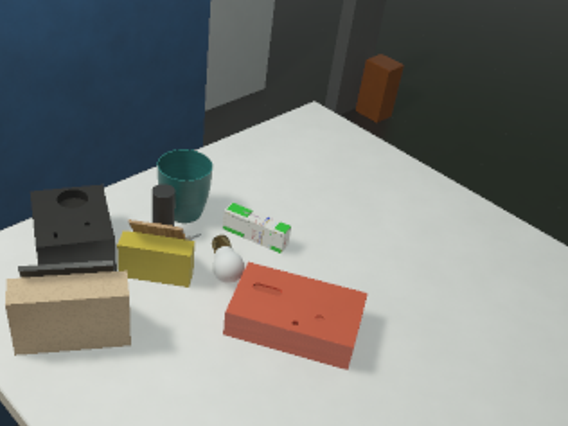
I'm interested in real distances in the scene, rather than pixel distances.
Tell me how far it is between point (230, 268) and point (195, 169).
approx. 19.9 centimeters
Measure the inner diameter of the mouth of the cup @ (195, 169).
approx. 7.5 centimeters
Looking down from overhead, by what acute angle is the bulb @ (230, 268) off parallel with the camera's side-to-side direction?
approx. 74 deg
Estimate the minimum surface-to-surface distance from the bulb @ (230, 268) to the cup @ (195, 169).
approx. 6.5 centimeters
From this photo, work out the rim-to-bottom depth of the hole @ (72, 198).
approx. 1.5 centimeters
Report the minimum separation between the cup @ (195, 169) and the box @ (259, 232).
approx. 3.2 centimeters
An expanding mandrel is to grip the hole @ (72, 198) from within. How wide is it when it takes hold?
approx. 4.2 centimeters
